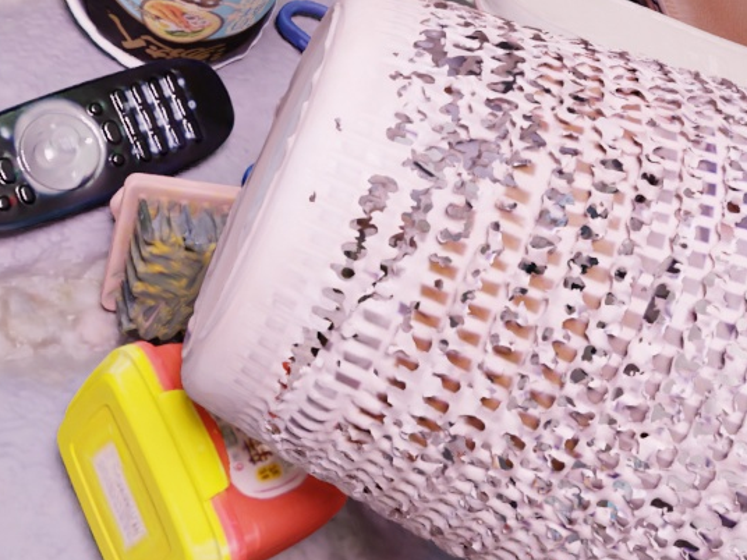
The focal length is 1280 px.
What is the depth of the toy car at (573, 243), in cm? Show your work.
Edges: (569, 187), (568, 315)
True size ≈ 6.1 cm
Apparent size = √((569 - 568)² + (315 - 187)²) = 128 px
Distance = focal length × true size / apparent size = 1280 × 6.1 / 128 = 61.0 cm
